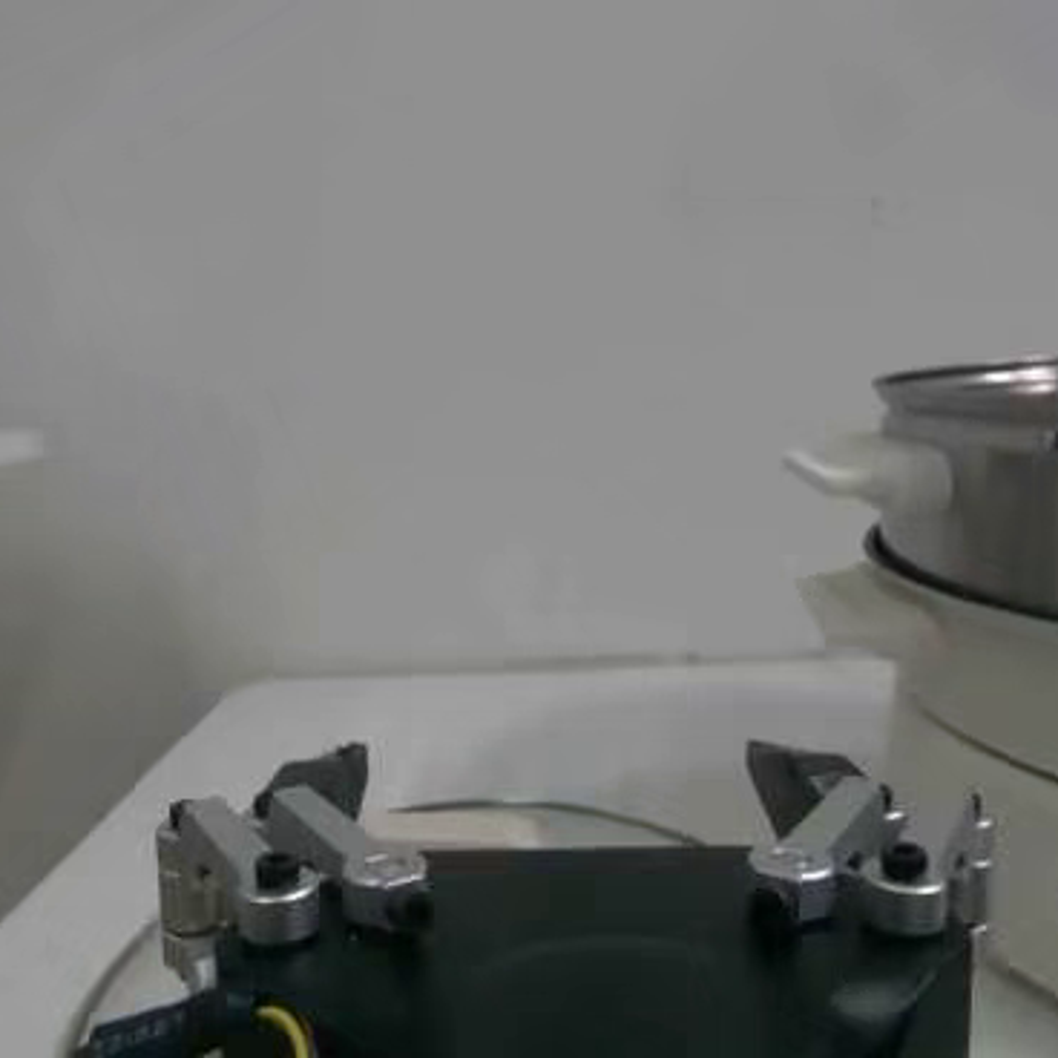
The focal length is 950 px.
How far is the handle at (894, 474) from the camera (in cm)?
32.9
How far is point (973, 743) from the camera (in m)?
0.337
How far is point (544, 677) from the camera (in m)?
0.716
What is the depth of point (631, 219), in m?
0.658
